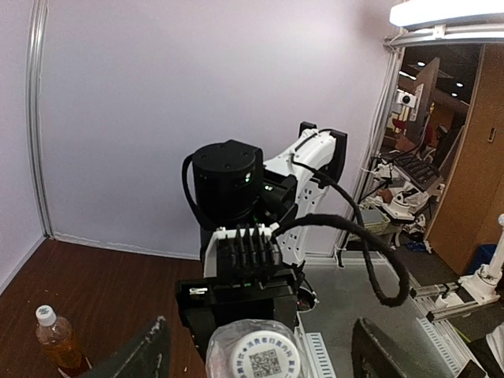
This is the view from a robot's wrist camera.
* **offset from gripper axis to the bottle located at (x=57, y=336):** 31.5 centimeters left; 22.9 centimeters down
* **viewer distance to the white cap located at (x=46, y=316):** 27.8 centimeters
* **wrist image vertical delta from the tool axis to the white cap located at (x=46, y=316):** 19.0 centimeters down
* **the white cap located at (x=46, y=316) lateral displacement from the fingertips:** 31.8 centimeters left
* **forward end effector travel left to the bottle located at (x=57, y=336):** 10.8 centimeters
